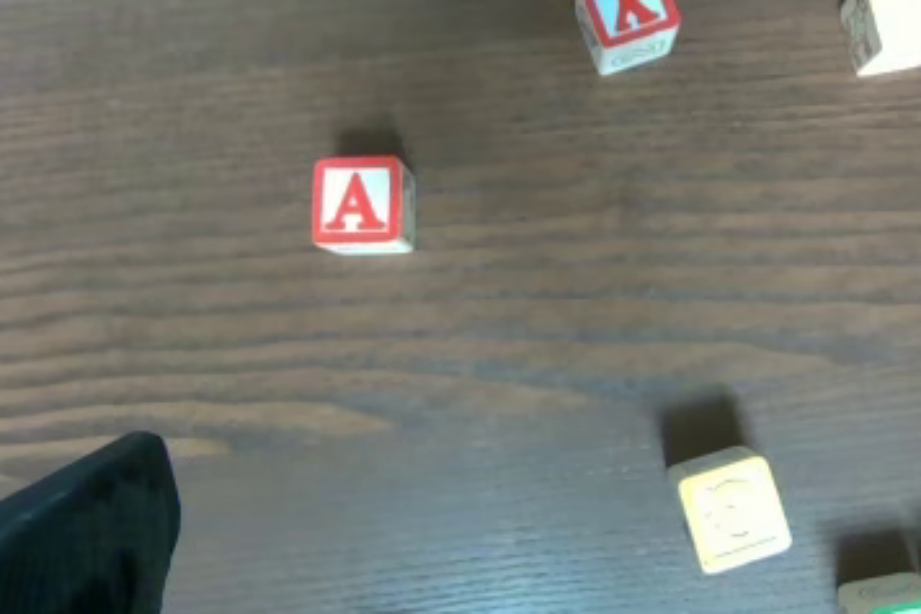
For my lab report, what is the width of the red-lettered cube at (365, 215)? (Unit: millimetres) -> 34 mm
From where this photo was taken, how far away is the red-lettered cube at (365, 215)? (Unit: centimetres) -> 28.6 cm
